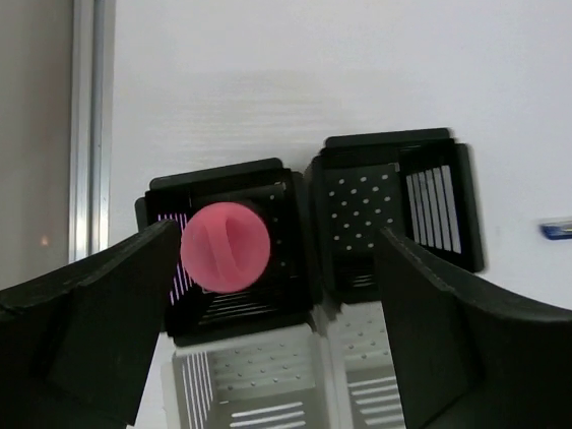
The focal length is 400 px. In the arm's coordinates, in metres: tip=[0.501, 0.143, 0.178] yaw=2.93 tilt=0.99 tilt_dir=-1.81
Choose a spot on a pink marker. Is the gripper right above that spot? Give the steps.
Pink marker: at (225, 246)
Where the gripper would land: (274, 233)
Offset right in the image: about -0.021 m
Offset up in the image: about -0.006 m
Image right, in the arm's axes = (cos(yaw), sin(yaw)) = (cos(2.93), sin(2.93)) = (-0.978, 0.210)
Image up, in the arm's axes = (-sin(yaw), cos(yaw)) = (-0.210, -0.978)
Move = offset right * image right + offset up * image up = -0.021 * (-0.978, 0.210) + (-0.006) * (-0.210, -0.978) = (0.022, 0.001) m
New position = tip + move = (0.501, 0.143) + (0.022, 0.001) = (0.523, 0.144) m
Distance to move = sqrt(0.022^2 + 0.001^2) = 0.022 m
Lined up (within 0.02 m)? 0.022 >= 0.02, so no
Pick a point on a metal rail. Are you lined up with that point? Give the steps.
Metal rail: at (85, 94)
Where the gripper would land: (274, 233)
Offset right in the image: about -0.158 m
Offset up in the image: about 0.113 m
Image right, in the arm's axes = (cos(yaw), sin(yaw)) = (cos(2.93), sin(2.93)) = (-0.978, 0.210)
Image up, in the arm's axes = (-sin(yaw), cos(yaw)) = (-0.210, -0.978)
Move = offset right * image right + offset up * image up = -0.158 * (-0.978, 0.210) + 0.113 * (-0.210, -0.978) = (0.131, -0.144) m
New position = tip + move = (0.501, 0.143) + (0.131, -0.144) = (0.632, -0.001) m
Distance to move = sqrt(0.131^2 + (-0.144)^2) = 0.195 m
Lined up (within 0.02 m)? 0.195 >= 0.02, so no
